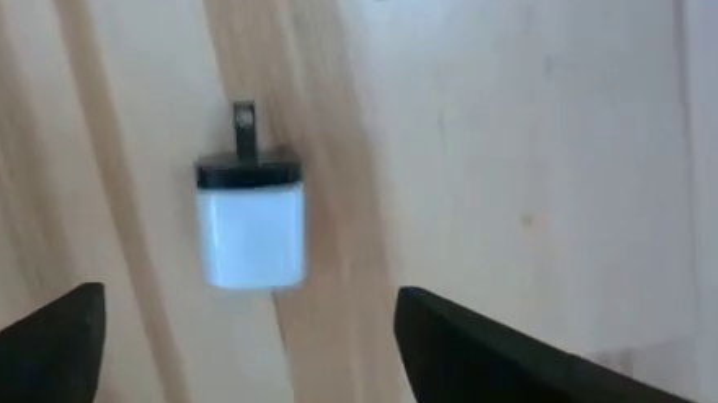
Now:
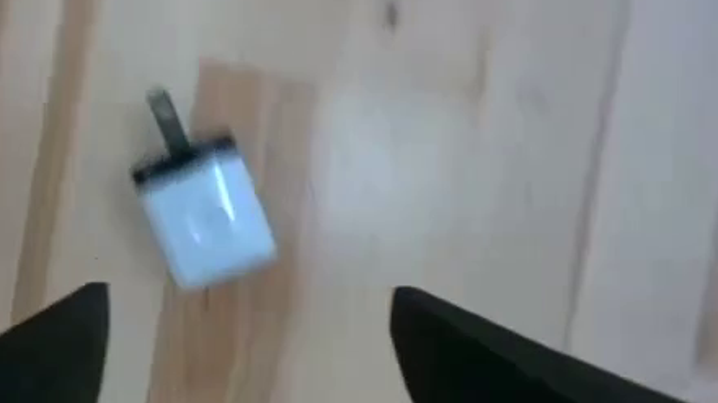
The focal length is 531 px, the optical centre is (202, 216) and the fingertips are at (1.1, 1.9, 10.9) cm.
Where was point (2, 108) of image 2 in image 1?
[36, 92]
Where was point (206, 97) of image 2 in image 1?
out of view
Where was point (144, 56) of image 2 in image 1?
out of view
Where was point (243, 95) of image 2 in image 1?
out of view
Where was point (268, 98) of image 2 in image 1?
out of view
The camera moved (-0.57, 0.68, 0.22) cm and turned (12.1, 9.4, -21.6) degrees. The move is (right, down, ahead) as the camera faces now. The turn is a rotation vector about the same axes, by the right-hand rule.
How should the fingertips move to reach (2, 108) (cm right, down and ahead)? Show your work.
Match in image 1: (36, 92)
Lens distortion: small
Corrected for the turn = (36, 92) rotated by (-12.1, -9.4, 21.6) degrees = (-16, 131)
Parallax in y = 131 - 108 = 23 px
Pixels from centre = 131 - 216 = -85 px
Depth = (focal length · move down - pixels from centre · move ahead) / parallax = (531 · 0.68 - (-85) · 0.22) / 23 = (361.08 - (-18.7)) / 23 = 379.78 / 23 = 16.5 cm
Right of the camera = (x - centre x) · depth / focal length = (2 - 202) · 16.5 / 531 = -6.2 cm
Down from the camera = (y - centre y) · depth / focal length = (108 - 216) · 16.5 / 531 = -3.4 cm
Offset = (right, down, depth) - fingertips = (-6.2, -3.4, 16.5) - (1.1, 1.9, 10.9) = (-7.3, -5.3, 5.6) cm
Would closing now pinch that exact spot? no
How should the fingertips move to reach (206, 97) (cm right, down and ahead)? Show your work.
Match in image 1: out of view, so can't triangulate
Depth ≈ 16.1 cm
Right of the camera = (x - centre x) · depth / focal length = (206 - 202) · 16.1 / 531 = 0.1 cm
Down from the camera = (y - centre y) · depth / focal length = (97 - 216) · 16.1 / 531 = -3.6 cm
Offset = (right, down, depth) - fingertips = (0.1, -3.6, 16.1) - (1.1, 1.9, 10.9) = (-1.0, -5.5, 5.2) cm
Would closing now pinch that exact spot? no
